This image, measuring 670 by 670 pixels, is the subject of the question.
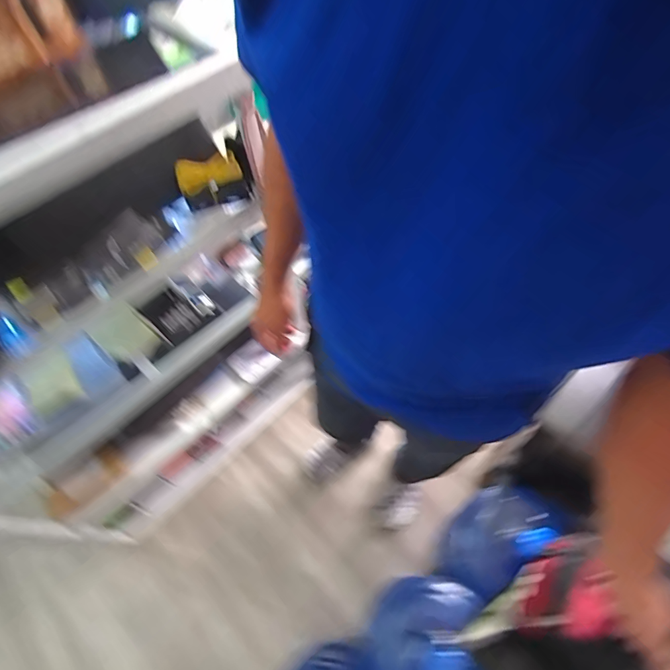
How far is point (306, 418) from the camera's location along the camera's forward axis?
52.99 inches

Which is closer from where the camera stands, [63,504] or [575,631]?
[575,631]

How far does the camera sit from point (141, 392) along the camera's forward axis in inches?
32.92

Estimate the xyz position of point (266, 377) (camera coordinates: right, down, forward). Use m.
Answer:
(-0.201, 0.125, 1.111)

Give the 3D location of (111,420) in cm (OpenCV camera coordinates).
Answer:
(-47.9, 18.4, 81.1)

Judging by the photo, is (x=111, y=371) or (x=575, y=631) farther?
(x=111, y=371)

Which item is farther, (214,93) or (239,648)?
(239,648)

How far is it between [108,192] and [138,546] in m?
1.01

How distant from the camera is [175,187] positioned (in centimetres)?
70.5

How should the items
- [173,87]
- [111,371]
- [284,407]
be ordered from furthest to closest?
[284,407] > [111,371] > [173,87]

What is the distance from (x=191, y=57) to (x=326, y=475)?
1.12 metres

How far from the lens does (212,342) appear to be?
0.90m

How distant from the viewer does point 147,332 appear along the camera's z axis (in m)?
0.86

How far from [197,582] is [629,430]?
1.19 metres

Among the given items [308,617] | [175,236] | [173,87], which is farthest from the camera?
[308,617]

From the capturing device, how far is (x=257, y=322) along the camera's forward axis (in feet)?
2.04

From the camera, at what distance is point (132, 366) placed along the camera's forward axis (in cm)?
84.0

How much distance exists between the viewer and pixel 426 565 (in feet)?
3.49

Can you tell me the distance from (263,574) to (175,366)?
711mm

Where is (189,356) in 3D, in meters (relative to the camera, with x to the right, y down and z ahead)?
(-0.339, 0.050, 0.879)

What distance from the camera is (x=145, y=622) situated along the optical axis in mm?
1038

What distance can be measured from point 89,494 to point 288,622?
640 mm

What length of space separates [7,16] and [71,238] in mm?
311
